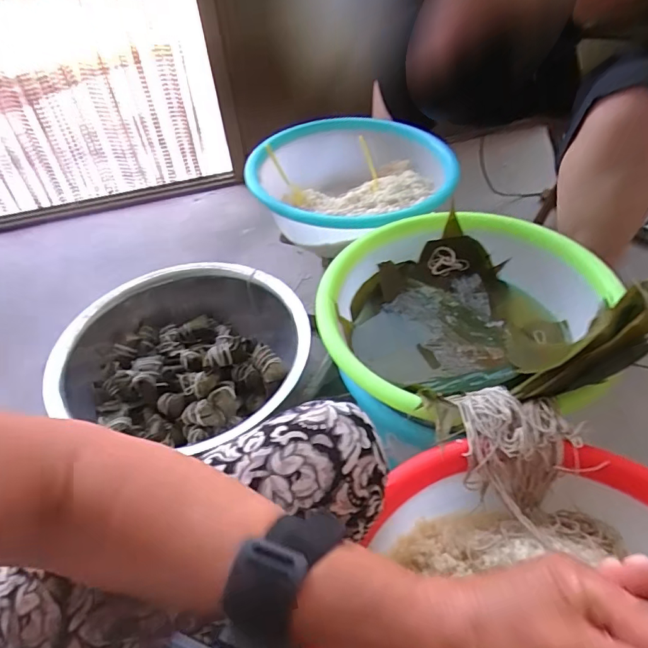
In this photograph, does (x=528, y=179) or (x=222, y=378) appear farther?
(x=528, y=179)

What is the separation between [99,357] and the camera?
0.95m

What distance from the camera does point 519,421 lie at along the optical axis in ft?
1.44

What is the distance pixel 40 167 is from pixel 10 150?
4.52 inches

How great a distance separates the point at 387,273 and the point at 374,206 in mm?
158

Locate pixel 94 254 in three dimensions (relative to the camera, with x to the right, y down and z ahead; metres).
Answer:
(-0.646, -0.195, 1.342)

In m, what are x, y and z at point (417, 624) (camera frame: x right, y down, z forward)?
(0.043, 0.140, 0.221)

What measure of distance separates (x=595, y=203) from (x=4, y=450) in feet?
2.73

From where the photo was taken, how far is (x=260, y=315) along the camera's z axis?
1105 mm

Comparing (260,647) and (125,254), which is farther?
(125,254)

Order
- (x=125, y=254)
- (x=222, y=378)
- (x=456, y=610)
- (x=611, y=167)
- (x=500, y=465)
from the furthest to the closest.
(x=125, y=254), (x=222, y=378), (x=611, y=167), (x=500, y=465), (x=456, y=610)

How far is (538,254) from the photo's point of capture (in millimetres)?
713

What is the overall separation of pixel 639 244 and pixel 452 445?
1.20 meters

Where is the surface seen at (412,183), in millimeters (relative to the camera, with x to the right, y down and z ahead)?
(169, -268, 909)

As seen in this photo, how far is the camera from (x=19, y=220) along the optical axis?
142.1 cm

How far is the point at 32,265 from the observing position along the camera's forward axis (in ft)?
4.46

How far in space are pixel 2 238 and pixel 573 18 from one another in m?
1.53

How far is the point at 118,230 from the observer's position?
135.2 cm

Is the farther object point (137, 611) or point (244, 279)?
point (244, 279)

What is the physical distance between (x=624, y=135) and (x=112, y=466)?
0.76 metres

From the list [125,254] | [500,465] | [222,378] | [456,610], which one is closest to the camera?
[456,610]

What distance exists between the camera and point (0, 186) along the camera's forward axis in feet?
4.86

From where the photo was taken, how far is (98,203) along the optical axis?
4.731 feet
